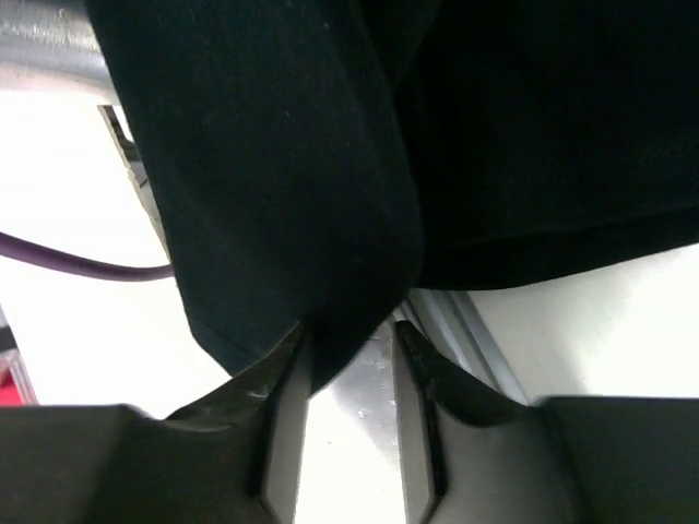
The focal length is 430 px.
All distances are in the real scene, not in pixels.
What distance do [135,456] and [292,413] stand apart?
0.215ft

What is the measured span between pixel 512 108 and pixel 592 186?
0.031 m

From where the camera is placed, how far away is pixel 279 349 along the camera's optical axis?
0.114 meters

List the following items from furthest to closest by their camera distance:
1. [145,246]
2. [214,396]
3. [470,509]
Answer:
[145,246] > [214,396] > [470,509]

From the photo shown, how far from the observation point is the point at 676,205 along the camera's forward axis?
0.103 meters

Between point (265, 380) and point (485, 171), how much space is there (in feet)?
0.287

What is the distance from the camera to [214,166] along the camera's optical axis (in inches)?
5.54

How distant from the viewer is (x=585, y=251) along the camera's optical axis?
0.382 feet

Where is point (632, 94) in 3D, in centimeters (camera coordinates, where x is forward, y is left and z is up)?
(10.5, -6.9, 4.2)

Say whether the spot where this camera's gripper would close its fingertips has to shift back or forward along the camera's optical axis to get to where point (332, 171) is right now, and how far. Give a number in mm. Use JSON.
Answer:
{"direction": "back", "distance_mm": 30}

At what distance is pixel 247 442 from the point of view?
6.1cm

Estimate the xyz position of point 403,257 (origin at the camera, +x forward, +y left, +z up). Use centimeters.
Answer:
(12.2, -1.4, 0.2)

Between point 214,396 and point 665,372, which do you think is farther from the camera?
point 665,372

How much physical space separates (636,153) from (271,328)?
0.408 ft

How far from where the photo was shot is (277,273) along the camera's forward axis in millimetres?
143

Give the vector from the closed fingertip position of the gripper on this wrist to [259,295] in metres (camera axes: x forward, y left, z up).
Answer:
(0.004, 0.032, 0.012)

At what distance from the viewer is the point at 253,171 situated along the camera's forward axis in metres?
0.133

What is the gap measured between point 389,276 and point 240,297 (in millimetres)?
63

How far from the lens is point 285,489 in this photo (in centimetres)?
9.2

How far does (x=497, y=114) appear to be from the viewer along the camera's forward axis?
0.411 ft

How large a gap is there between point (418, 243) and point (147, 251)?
207 mm

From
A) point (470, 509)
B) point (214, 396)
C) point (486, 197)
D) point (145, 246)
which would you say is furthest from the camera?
point (145, 246)

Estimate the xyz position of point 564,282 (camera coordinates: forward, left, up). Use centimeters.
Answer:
(12.1, -5.9, -0.5)

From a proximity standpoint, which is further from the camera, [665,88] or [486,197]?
[486,197]

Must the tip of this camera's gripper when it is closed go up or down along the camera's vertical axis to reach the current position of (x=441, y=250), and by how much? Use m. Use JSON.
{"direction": "up", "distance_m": 0.028}

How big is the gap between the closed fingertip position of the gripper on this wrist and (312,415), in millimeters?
63
